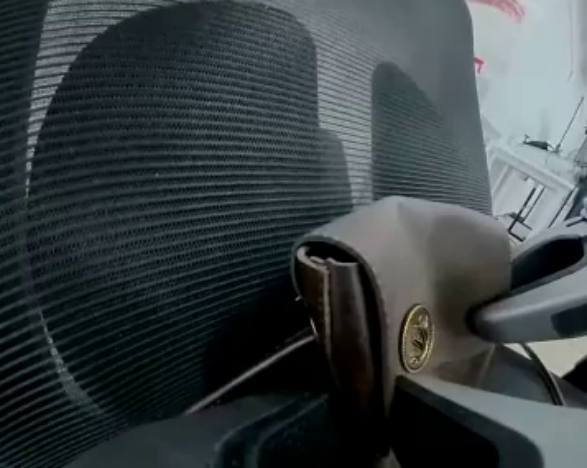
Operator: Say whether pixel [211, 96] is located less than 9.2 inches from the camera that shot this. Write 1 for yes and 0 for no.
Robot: 1
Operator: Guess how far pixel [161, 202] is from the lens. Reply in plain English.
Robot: Pixel [161, 202] sits 102 millimeters from the camera.
